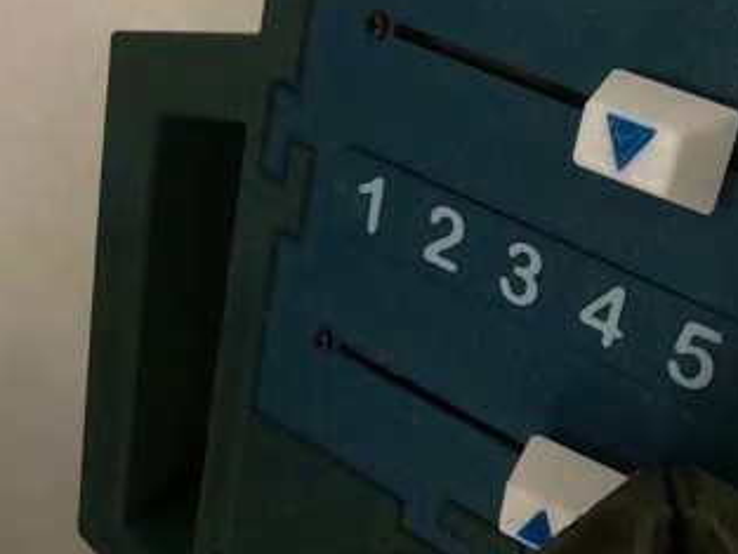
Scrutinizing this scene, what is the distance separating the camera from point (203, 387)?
0.229 meters

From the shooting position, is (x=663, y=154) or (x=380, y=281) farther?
(x=380, y=281)

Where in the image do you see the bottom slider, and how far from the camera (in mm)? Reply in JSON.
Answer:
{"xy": [557, 489], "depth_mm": 143}

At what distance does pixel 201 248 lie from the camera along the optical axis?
21.5 centimetres

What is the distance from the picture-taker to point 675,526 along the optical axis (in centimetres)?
12.1

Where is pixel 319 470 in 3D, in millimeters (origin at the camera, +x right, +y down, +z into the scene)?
(-8, 36, 191)

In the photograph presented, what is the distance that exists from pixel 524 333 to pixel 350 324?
36 millimetres

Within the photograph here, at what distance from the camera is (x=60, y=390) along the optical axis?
407 mm

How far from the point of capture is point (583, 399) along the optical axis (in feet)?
0.489

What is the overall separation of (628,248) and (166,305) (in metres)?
0.109

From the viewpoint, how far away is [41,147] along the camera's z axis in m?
0.382

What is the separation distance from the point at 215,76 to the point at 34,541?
31.2cm

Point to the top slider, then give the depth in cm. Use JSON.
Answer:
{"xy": [654, 140], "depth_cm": 11.8}

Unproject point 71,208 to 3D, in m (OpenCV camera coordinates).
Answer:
(-0.097, -0.023, 0.378)

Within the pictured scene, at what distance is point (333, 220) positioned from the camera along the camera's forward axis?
0.176 meters

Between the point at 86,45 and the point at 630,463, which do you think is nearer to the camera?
the point at 630,463

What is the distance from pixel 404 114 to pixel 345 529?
0.078 metres

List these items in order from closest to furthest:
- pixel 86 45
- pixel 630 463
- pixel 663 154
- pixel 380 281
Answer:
1. pixel 663 154
2. pixel 630 463
3. pixel 380 281
4. pixel 86 45

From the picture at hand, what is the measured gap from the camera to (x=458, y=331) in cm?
16.3
